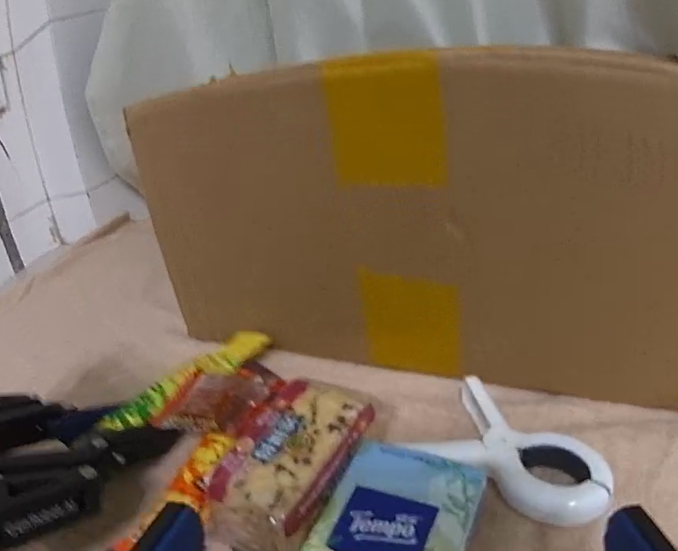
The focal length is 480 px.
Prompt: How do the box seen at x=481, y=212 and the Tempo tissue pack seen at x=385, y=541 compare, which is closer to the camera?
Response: the Tempo tissue pack

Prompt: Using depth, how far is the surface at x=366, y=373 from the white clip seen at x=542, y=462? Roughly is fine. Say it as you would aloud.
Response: eleven centimetres

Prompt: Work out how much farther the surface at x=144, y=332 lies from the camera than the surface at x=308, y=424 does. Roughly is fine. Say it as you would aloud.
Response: sixteen centimetres

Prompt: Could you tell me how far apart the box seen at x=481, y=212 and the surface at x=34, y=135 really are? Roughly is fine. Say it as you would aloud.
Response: sixty-eight centimetres

